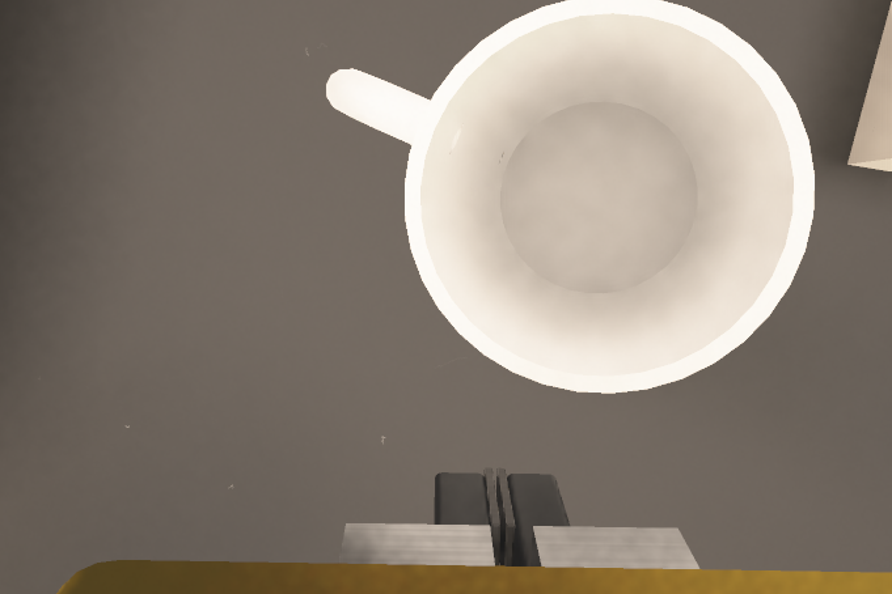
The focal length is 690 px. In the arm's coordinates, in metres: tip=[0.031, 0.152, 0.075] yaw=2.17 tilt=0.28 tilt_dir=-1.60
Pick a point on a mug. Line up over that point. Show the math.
Mug: pixel (601, 190)
Where the gripper would land: (548, 338)
Error right in the picture: about 0.016 m
Error up in the picture: about 0.050 m
Picture right, in the arm's axes = (cos(yaw), sin(yaw)) = (cos(2.17), sin(2.17)) = (-0.564, 0.826)
Picture up, in the arm's axes = (-sin(yaw), cos(yaw)) = (-0.826, -0.564)
Move = error right * picture right + error up * picture up = 0.016 * (-0.564, 0.826) + 0.050 * (-0.826, -0.564) = (-0.050, -0.015) m
Goal = tip + move = (0.031, 0.152) + (-0.050, -0.015) = (-0.019, 0.137) m
Length of the move = sqrt((-0.050)^2 + (-0.015)^2) = 0.052 m
Already lined up (within 0.02 m)? 0.052 >= 0.02, so no
